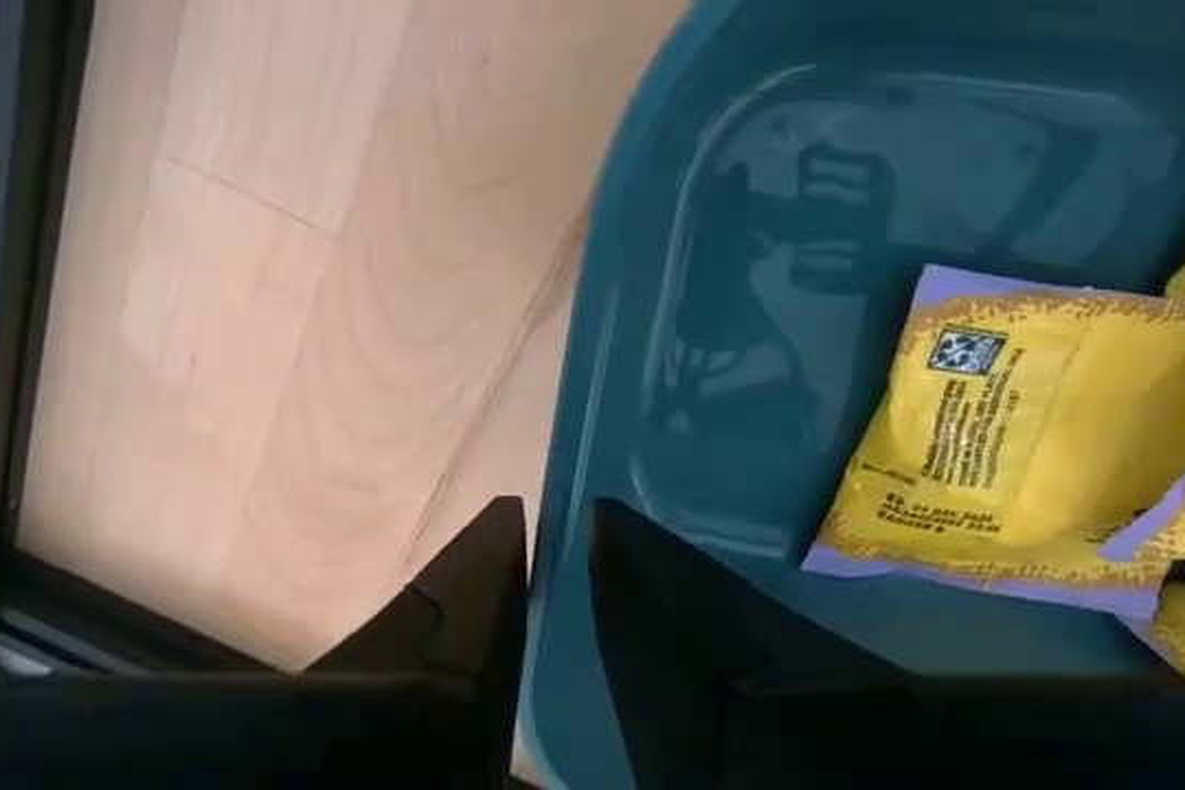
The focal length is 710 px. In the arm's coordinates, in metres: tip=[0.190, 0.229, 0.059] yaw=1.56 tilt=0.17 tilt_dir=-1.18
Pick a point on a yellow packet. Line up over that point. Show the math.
Yellow packet: at (995, 429)
Going straight down, the gripper lands at: (590, 389)
Gap right in the image ~ 0.081 m
Gap up in the image ~ -0.002 m
Image right, in the arm's axes = (cos(yaw), sin(yaw)) = (cos(1.56), sin(1.56)) = (0.011, 1.000)
Image up, in the arm's axes = (-sin(yaw), cos(yaw)) = (-1.000, 0.011)
Move = gap right * image right + gap up * image up = 0.081 * (0.011, 1.000) + (-0.002) * (-1.000, 0.011) = (0.003, 0.081) m
Target = tip + move = (0.190, 0.229) + (0.003, 0.081) = (0.193, 0.310) m
Length of the move = sqrt(0.003**2 + 0.081**2) = 0.081 m
Lined up before moving (within 0.02 m)? 0.081 >= 0.02, so no
